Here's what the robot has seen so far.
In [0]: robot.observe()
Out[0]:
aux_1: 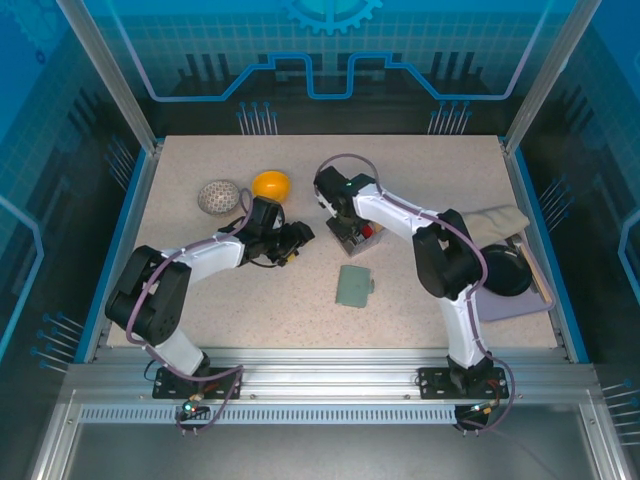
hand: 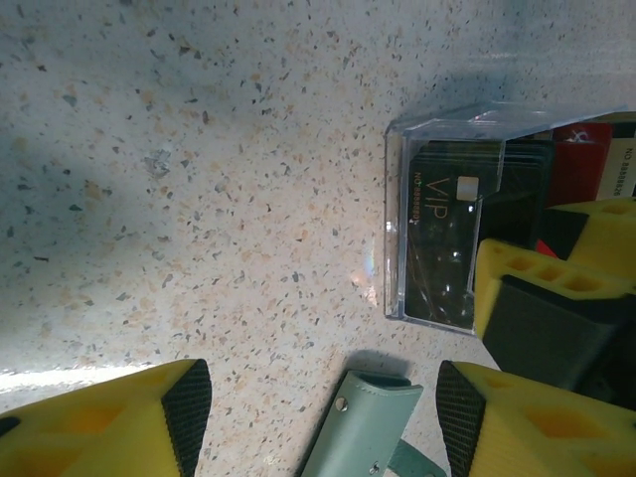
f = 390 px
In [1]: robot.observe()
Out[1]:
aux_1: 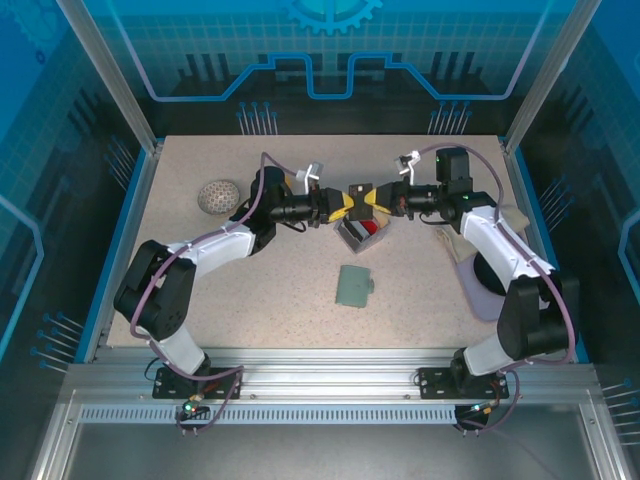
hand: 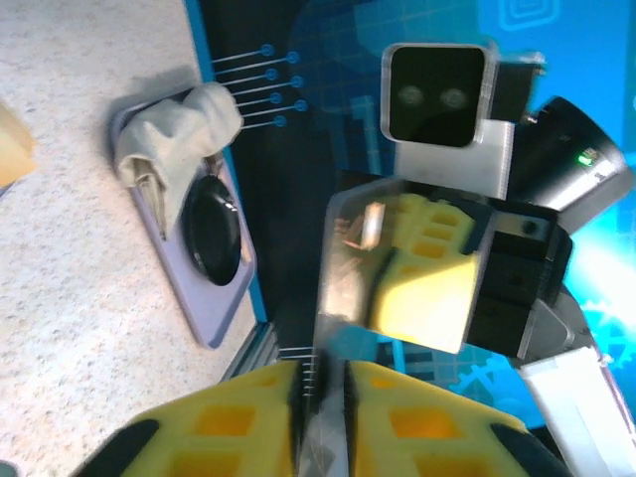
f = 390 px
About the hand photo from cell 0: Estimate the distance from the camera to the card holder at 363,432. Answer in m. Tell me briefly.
Looks like 0.203 m.
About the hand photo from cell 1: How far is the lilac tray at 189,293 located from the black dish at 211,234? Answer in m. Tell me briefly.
0.091 m or so.
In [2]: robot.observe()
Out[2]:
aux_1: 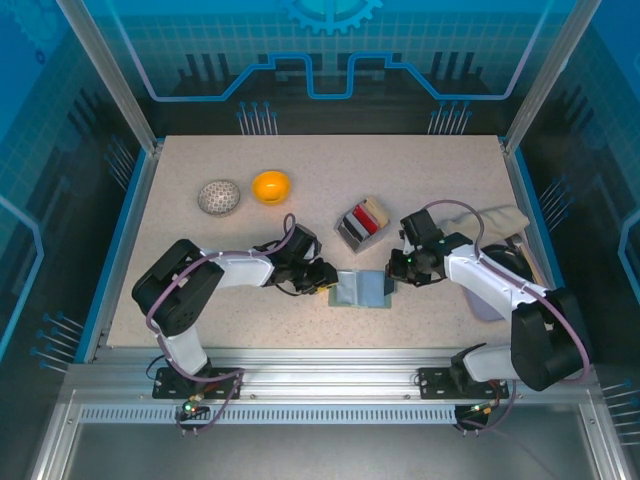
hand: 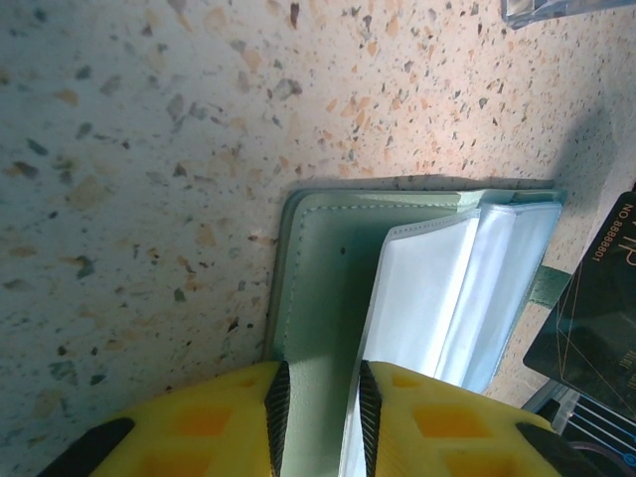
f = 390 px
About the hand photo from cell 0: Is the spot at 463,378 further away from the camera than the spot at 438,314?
No.
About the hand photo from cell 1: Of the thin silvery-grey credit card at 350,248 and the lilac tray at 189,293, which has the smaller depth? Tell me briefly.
The thin silvery-grey credit card is the nearer one.
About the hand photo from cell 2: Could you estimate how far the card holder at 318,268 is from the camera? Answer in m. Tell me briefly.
It's 0.089 m away.
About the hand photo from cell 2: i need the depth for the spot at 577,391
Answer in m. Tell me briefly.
Looks like 0.165 m.
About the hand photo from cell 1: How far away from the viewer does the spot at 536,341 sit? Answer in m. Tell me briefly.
Roughly 0.251 m from the viewpoint.
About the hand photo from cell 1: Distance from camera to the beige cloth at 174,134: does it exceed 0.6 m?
No.
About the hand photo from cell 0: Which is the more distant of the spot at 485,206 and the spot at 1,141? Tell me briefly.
The spot at 485,206 is further.
